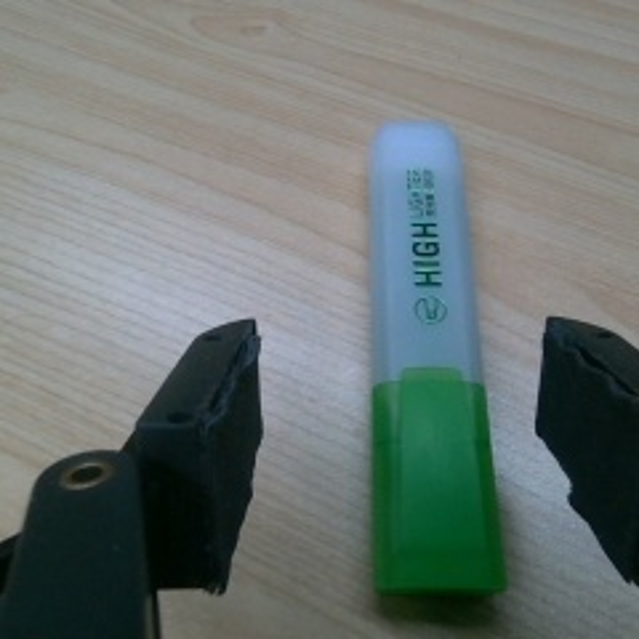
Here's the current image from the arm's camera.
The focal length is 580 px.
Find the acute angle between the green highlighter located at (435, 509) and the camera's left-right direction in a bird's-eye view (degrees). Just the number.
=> 87
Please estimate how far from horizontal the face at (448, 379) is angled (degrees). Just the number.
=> 4
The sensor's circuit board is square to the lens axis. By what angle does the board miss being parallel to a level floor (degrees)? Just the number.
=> 31
